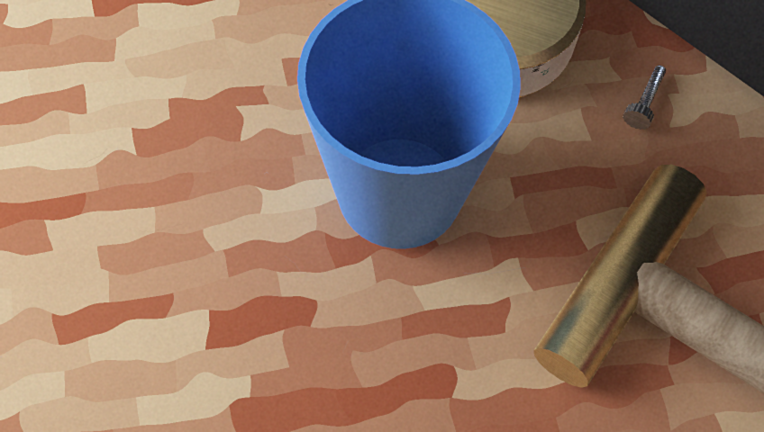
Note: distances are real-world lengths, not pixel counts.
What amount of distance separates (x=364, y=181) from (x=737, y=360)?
0.179 m

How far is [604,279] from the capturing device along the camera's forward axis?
1.306 feet

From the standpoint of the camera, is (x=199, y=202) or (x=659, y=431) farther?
(x=199, y=202)

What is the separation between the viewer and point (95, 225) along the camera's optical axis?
432mm

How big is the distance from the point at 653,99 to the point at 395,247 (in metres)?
0.157

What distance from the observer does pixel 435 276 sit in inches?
16.70

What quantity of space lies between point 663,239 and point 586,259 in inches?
1.50

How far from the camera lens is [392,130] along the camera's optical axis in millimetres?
444

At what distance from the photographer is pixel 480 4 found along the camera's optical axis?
1.468 feet

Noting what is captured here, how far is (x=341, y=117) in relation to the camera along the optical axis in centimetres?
41.1

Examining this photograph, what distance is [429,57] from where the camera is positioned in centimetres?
39.8

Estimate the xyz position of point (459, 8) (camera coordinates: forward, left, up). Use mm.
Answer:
(367, -31, 84)

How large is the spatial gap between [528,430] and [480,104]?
0.142 meters

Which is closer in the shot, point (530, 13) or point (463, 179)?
point (463, 179)

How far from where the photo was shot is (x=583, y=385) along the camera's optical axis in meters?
0.393

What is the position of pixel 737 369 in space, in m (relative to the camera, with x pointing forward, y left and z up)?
(0.392, -0.153, -0.066)

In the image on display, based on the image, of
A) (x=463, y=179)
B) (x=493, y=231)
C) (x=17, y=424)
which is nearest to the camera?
(x=463, y=179)
